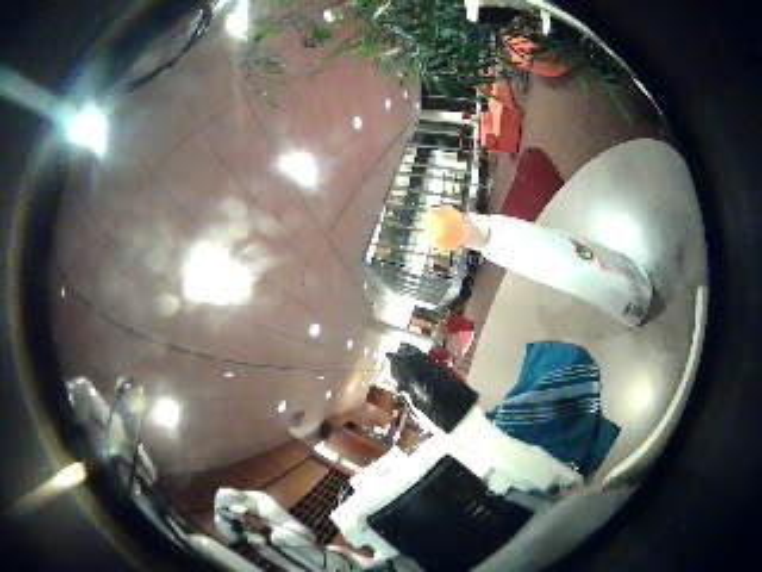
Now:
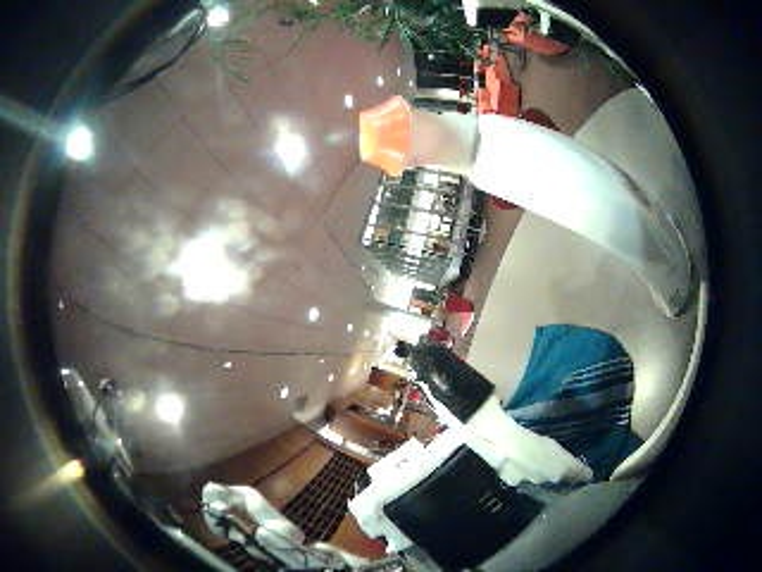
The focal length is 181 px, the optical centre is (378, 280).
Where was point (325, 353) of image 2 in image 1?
[324, 370]
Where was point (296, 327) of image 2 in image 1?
[296, 342]
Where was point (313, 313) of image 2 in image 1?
[313, 329]
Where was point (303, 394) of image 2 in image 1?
[300, 409]
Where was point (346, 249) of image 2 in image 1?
[349, 266]
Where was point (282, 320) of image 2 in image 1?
[283, 334]
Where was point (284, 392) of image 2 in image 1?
[282, 406]
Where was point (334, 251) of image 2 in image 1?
[337, 268]
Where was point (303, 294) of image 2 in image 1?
[305, 309]
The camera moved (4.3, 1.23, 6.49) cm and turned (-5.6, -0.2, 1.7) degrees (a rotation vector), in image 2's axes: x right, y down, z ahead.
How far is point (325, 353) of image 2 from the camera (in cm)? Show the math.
Same point in image 1: (324, 370)
Lens distortion: small
With the camera's turn undone = (324, 370) rotated by (5.6, 0.2, -1.7) degrees = (329, 350)
Parallax in x = 329 - 325 = 4 px, too small to triangulate
Estimated depth ≈ 389.7 cm
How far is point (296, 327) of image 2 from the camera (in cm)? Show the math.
Same point in image 1: (296, 342)
Lens distortion: small
With the camera's turn undone = (296, 342) rotated by (5.6, 0.2, -1.7) degrees = (301, 325)
Parallax in x = 301 - 296 = 5 px, too small to triangulate
Estimated depth ≈ 295.4 cm
